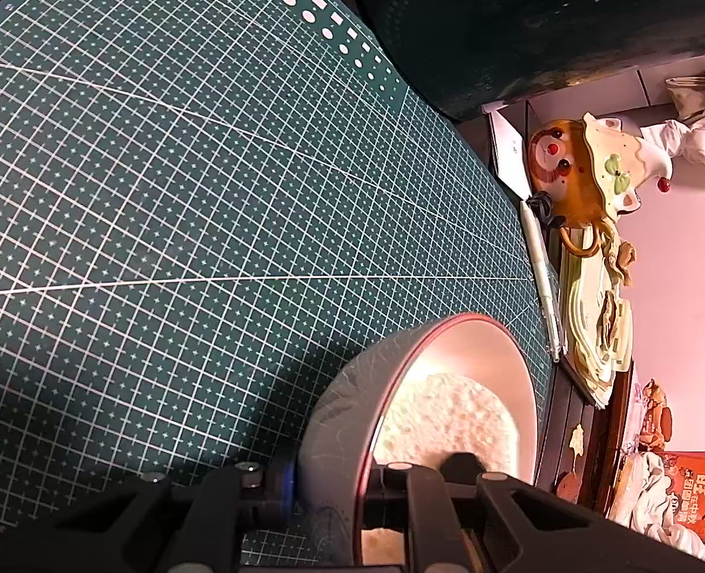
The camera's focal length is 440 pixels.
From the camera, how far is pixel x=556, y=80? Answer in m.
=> 0.244 meters
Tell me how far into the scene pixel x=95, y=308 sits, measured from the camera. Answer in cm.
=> 10.6 centimeters
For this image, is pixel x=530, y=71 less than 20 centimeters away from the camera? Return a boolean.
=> false
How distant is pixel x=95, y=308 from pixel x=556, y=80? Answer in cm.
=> 29.7 centimeters
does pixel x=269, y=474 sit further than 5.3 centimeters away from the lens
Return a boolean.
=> true
